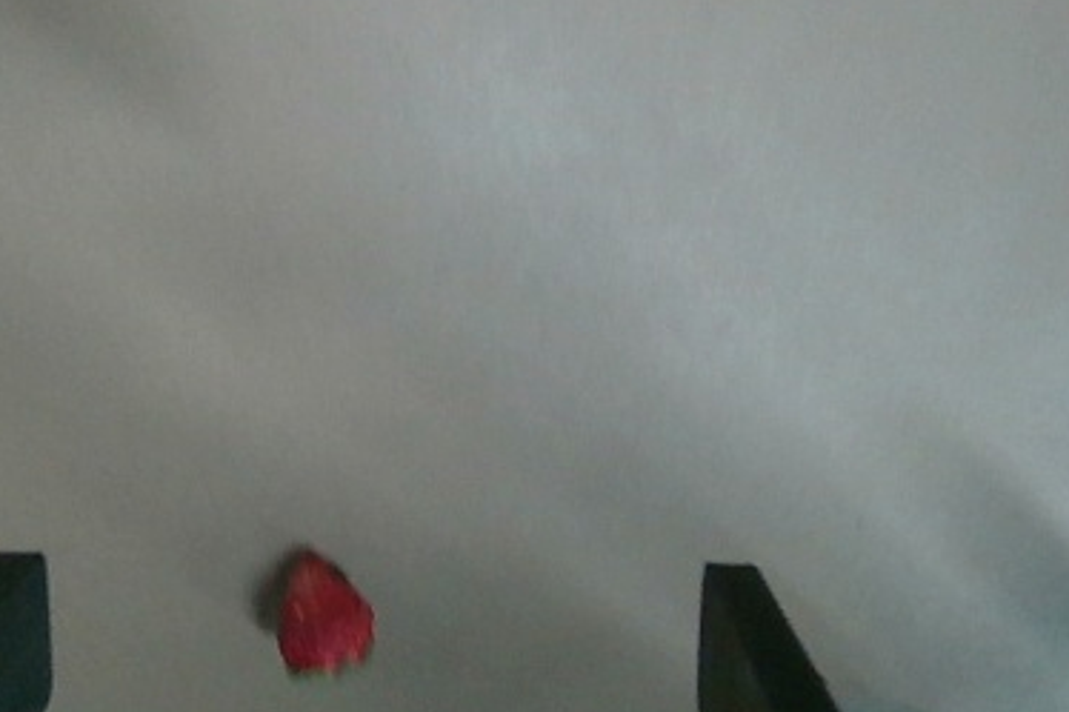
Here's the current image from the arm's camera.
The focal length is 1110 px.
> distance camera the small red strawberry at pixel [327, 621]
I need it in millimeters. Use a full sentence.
The distance from the camera to the small red strawberry at pixel [327, 621] is 355mm.
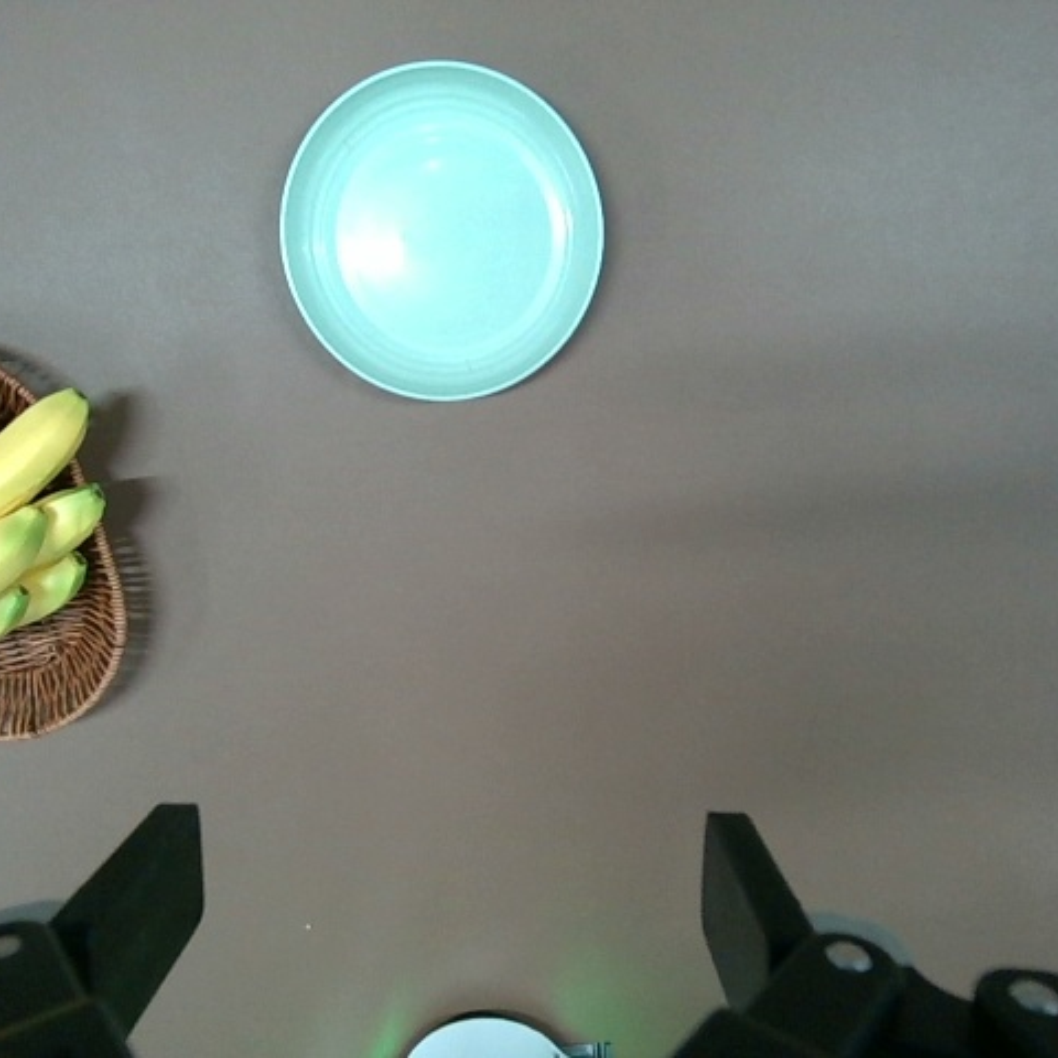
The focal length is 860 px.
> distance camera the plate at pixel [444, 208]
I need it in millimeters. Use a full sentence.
The distance from the camera to the plate at pixel [444, 208] is 540mm.
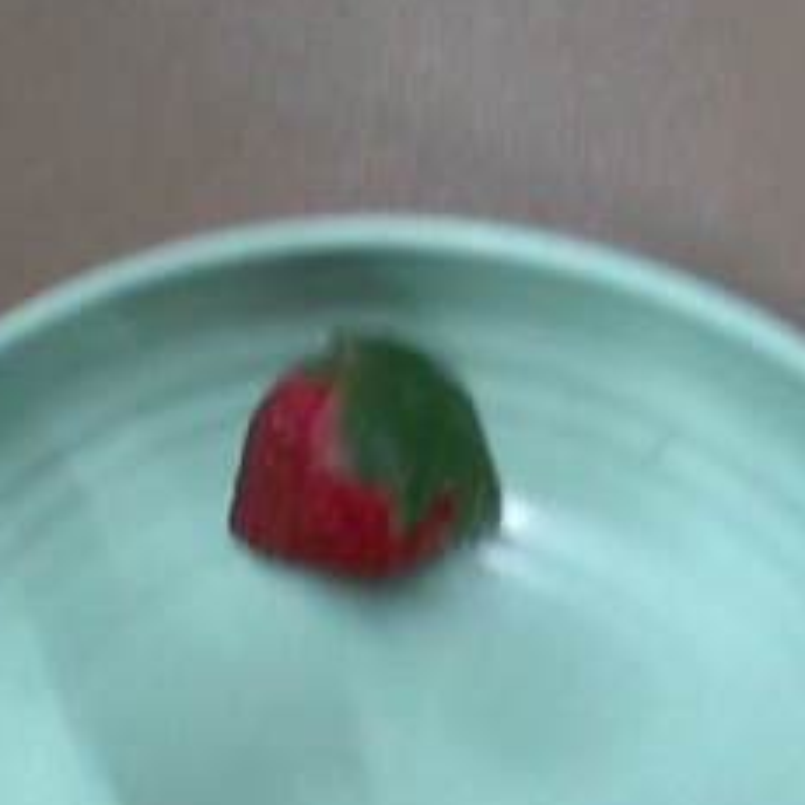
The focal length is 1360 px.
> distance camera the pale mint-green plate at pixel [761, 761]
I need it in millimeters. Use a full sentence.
The distance from the camera to the pale mint-green plate at pixel [761, 761] is 182mm.
